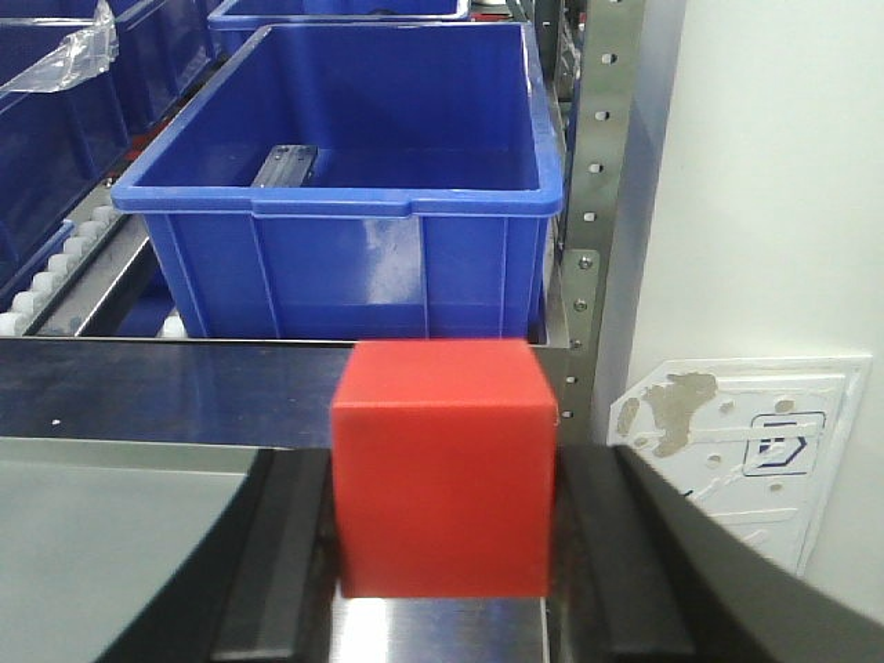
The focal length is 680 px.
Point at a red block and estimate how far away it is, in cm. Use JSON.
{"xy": [445, 470], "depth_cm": 10.6}
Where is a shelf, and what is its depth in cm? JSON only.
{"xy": [166, 373], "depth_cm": 55.4}
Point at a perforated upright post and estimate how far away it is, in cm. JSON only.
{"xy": [594, 207], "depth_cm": 67.5}
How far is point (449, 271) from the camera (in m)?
0.57
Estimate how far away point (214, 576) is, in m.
0.08
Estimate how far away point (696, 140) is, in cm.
73.5
